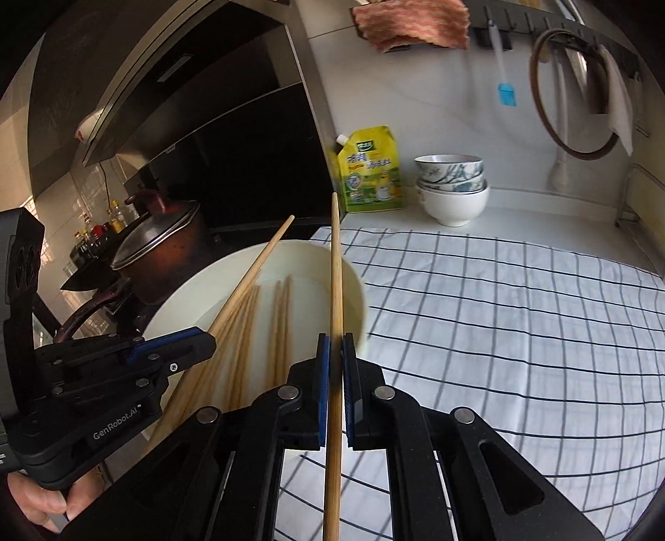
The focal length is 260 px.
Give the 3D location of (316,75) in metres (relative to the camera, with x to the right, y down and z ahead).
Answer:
(-0.034, -0.405, 0.374)

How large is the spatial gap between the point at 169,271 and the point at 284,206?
11.94 inches

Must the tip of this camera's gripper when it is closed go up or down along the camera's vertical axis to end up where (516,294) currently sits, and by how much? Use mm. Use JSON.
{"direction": "up", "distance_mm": 23}

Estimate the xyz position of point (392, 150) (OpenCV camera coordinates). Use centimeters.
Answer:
(11.7, -26.3, 44.5)

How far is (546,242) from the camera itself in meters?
0.323

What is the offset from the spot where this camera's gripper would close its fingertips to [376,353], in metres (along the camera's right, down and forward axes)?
(0.045, 0.038, 0.138)

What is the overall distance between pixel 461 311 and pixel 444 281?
5.5 cm

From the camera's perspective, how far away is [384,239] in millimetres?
410

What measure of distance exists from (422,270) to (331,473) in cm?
30.1

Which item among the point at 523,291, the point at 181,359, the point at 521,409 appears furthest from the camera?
the point at 523,291

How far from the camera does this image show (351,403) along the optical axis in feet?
0.246

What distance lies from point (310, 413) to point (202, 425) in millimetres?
34

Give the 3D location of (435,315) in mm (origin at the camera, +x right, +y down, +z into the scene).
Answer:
(120, 37, 282)

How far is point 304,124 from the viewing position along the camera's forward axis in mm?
400

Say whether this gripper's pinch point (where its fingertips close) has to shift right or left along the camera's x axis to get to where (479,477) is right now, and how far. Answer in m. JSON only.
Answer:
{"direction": "right", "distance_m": 0.033}

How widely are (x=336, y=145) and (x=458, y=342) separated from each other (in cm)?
43.4

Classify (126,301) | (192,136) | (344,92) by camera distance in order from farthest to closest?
(126,301) > (192,136) > (344,92)

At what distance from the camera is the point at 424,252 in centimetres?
36.4

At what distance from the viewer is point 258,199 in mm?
558

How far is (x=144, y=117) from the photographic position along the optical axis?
1.575 feet

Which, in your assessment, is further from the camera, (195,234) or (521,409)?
(195,234)

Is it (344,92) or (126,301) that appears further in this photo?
(126,301)

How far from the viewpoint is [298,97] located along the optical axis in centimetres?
36.5

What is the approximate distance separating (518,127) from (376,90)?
280 millimetres

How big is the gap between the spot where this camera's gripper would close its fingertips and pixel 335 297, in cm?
3.3

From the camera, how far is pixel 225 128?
449 millimetres

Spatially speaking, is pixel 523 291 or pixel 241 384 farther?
pixel 523 291
